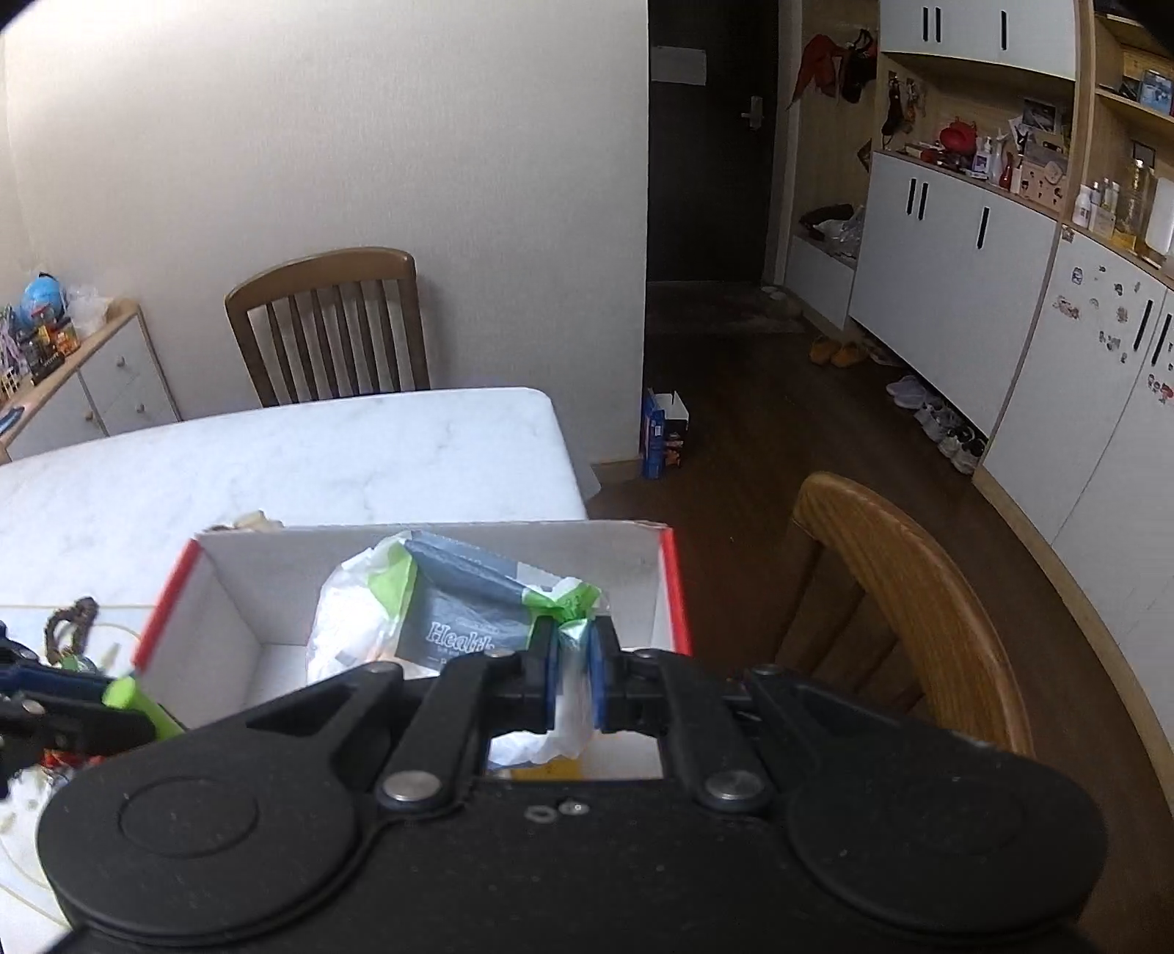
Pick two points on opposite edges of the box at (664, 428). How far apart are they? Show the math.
Physical size ≈ 24.6 cm
Opposite edges: (661, 475), (667, 394)
Apparent size = √((667 − 661)² + (475 − 394)²) = 81 px
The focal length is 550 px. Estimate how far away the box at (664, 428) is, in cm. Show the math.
Depth = focal length × physical size / apparent size = 550 × 24.6 / 81 = 167.0 cm
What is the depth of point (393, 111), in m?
0.885
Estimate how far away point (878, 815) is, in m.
0.047
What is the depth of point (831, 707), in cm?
7.8
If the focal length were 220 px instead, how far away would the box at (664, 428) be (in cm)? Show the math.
Depth = focal length × physical size / apparent size = 220 × 24.6 / 81 = 66.8 cm
